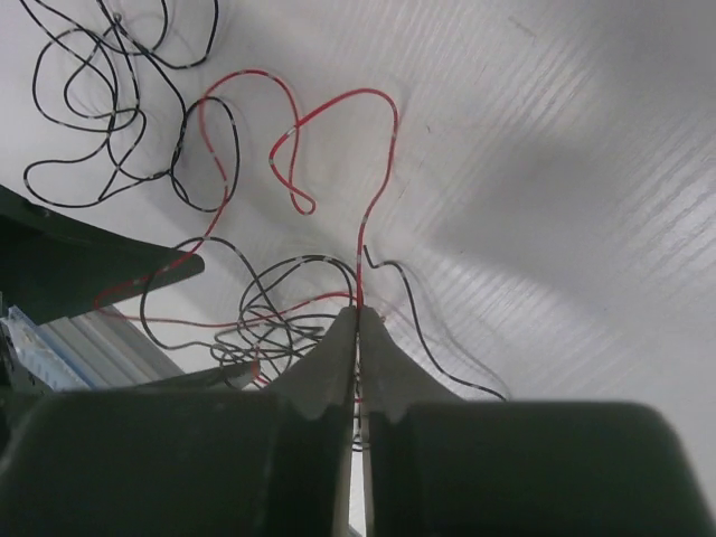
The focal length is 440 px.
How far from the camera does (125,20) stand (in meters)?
0.21

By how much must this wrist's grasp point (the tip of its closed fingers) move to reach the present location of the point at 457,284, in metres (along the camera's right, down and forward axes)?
(0.042, -0.013, 0.033)

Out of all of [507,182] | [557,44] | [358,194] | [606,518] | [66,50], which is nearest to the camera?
[606,518]

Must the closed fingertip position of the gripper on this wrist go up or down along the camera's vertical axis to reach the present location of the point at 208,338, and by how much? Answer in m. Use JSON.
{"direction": "down", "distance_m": 0.022}

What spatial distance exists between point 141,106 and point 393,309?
170 millimetres

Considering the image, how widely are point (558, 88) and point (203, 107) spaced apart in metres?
0.16

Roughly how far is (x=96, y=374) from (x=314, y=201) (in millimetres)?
276

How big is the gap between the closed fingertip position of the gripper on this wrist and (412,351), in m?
0.06

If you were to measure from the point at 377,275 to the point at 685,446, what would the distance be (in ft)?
0.45

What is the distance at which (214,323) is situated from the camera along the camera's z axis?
264 millimetres

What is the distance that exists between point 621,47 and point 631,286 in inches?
3.06

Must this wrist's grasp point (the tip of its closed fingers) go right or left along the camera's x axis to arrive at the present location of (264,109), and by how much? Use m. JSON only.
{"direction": "left", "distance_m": 0.041}

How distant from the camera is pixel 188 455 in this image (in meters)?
0.03

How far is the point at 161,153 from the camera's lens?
0.23m

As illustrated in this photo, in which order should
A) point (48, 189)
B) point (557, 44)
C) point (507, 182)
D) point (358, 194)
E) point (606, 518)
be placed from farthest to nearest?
point (48, 189), point (358, 194), point (507, 182), point (557, 44), point (606, 518)

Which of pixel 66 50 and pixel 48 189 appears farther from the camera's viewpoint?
pixel 48 189

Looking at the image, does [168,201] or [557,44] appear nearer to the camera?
[557,44]

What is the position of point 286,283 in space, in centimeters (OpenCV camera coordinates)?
(-3.7, 0.5, 22.5)

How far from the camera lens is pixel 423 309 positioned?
0.19 m

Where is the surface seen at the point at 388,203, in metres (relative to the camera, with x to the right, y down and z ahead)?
(0.012, -0.030, 0.183)

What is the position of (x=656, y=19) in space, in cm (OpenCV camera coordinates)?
(8.6, -7.3, 12.5)

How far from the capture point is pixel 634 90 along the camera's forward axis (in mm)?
132

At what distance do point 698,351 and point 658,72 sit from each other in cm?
9.4

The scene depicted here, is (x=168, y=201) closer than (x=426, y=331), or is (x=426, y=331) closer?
(x=426, y=331)

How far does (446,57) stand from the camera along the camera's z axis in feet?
0.50

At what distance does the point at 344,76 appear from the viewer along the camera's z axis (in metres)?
0.17

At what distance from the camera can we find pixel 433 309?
0.19 meters
